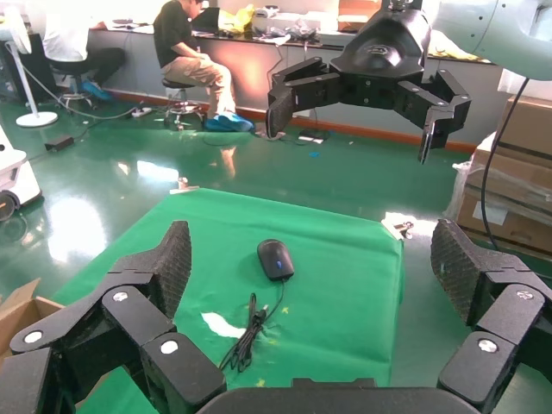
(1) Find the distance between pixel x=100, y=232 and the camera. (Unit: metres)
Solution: 1.94 m
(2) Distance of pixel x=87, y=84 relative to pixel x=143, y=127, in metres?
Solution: 1.00 m
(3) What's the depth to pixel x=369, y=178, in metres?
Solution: 2.45 m
